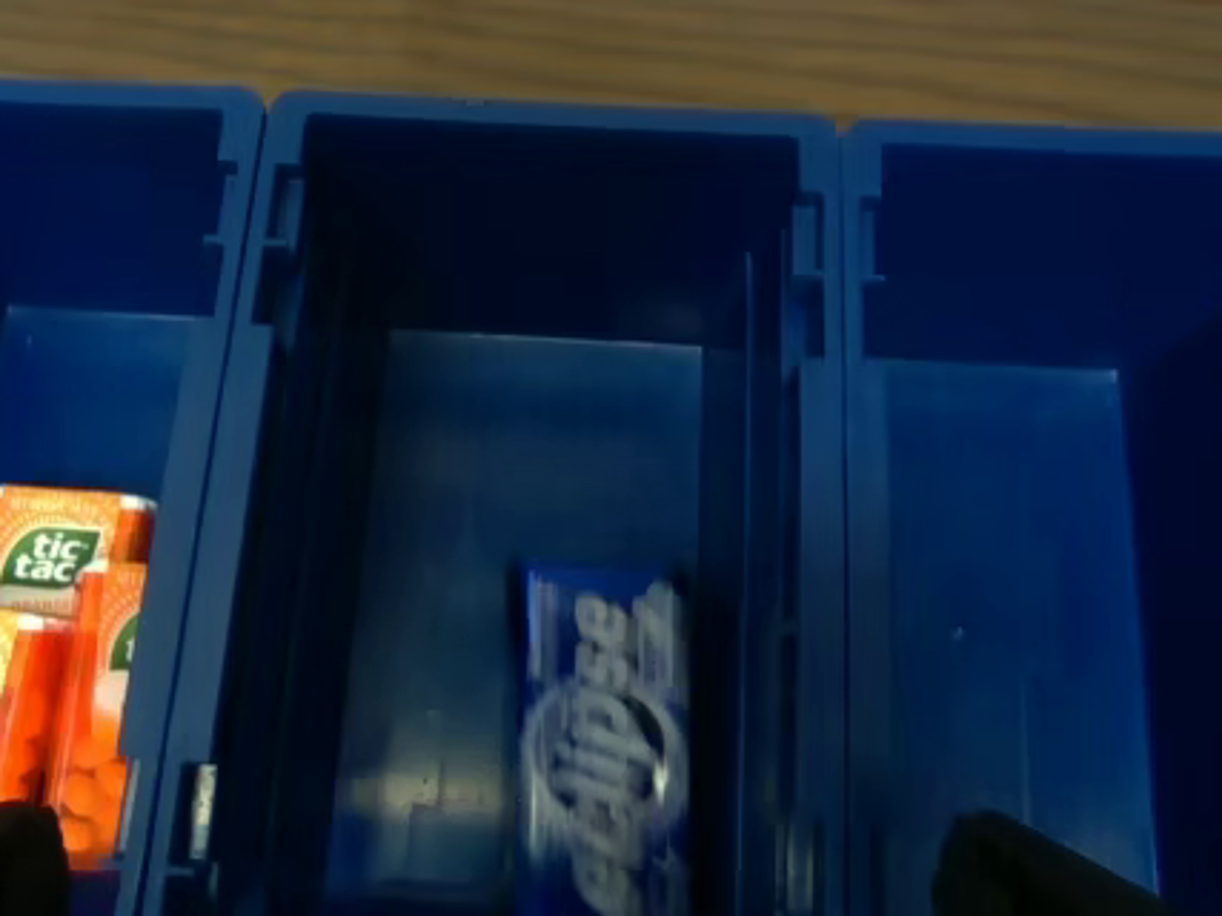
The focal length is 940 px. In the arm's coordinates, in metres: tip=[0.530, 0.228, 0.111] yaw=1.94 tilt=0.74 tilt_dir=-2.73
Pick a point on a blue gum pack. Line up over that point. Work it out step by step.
Blue gum pack: at (596, 751)
Where the gripper would land: (530, 789)
Error right in the picture ≈ 0.013 m
Error up in the picture ≈ 0.008 m
Picture right, in the arm's axes = (cos(yaw), sin(yaw)) = (cos(1.94), sin(1.94)) = (-0.361, 0.933)
Picture up, in the arm's axes = (-sin(yaw), cos(yaw)) = (-0.933, -0.361)
Move = error right × picture right + error up × picture up = 0.013 × (-0.361, 0.933) + 0.008 × (-0.933, -0.361) = (-0.012, 0.009) m
Target = tip + move = (0.530, 0.228) + (-0.012, 0.009) = (0.518, 0.237) m
Distance to move = √((-0.012)² + 0.009²) = 0.015 m
Already lined up (within 0.02 m)? 0.015 < 0.02, so yes
